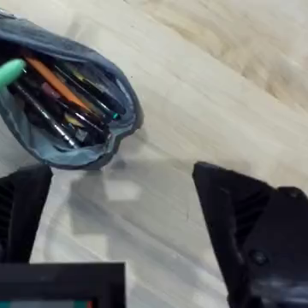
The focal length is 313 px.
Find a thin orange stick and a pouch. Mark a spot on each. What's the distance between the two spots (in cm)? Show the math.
Thin orange stick: pixel (56, 85), depth ≈ 34.3 cm
Pouch: pixel (90, 149), depth ≈ 33.9 cm
Gap in the image plane ≈ 8.0 cm
Depth gap = 34.3 - 33.9 = 0.4 cm
Distance = √(gap in the image plane² + depth gap²) = √(8.0² + 0.4²) = 8.0 cm
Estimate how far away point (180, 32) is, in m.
0.384
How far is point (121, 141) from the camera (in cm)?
37.7
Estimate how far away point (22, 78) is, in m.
0.349
